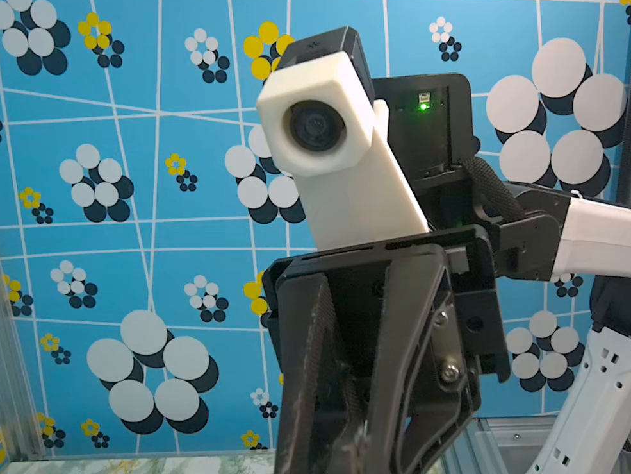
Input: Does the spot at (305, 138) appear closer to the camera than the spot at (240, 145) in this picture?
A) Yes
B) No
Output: A
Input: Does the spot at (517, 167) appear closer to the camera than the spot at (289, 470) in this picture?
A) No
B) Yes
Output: A
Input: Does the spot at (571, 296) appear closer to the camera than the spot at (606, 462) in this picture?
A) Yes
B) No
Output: B
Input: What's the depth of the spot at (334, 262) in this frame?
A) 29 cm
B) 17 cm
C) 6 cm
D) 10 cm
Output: B
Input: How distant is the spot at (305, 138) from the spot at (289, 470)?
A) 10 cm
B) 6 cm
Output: A
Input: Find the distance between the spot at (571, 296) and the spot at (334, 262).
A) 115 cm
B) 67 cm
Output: B
